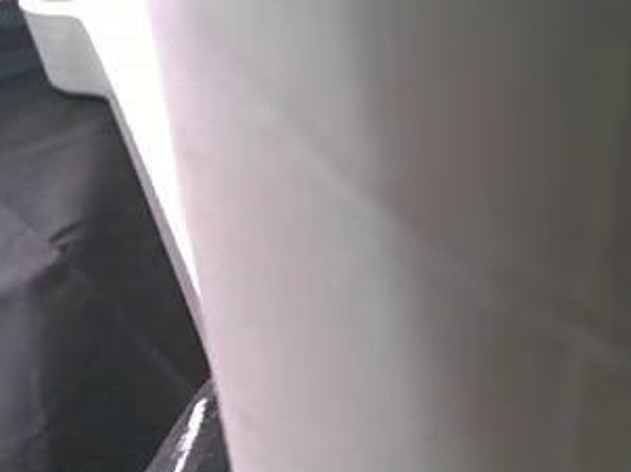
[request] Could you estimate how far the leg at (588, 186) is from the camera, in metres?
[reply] 0.044 metres
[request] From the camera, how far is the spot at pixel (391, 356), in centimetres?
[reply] 5.3 centimetres
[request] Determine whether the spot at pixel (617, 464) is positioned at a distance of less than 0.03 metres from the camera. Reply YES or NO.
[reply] NO
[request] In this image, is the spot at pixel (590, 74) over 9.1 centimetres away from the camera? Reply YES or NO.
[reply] NO
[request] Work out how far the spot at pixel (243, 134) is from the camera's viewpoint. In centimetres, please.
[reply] 5.6 centimetres
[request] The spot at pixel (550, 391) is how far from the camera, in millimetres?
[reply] 49 millimetres
